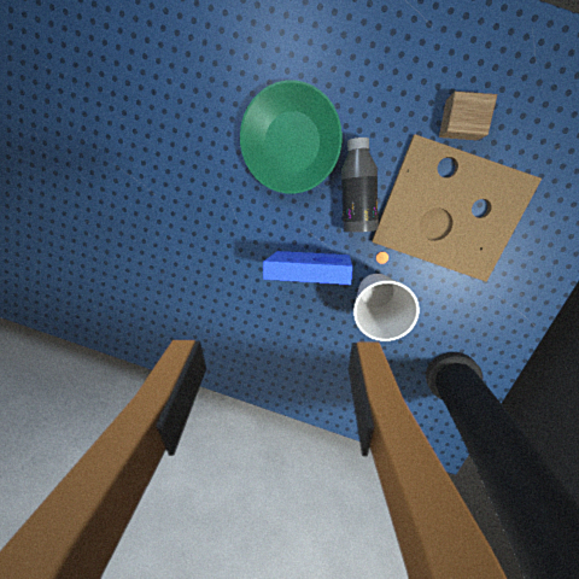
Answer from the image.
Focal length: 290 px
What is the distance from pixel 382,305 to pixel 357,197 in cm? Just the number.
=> 19
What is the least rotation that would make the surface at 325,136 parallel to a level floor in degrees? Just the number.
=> 30
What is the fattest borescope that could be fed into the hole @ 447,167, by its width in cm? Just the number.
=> 3
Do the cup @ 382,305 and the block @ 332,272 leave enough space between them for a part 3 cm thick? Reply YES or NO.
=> NO.
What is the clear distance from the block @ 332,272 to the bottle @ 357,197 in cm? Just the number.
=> 4
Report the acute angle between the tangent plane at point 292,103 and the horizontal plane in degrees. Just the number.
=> 31
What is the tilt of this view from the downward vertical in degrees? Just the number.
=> 18
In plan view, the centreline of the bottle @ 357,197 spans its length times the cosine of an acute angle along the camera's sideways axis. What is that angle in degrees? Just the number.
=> 85
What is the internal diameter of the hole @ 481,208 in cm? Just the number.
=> 3
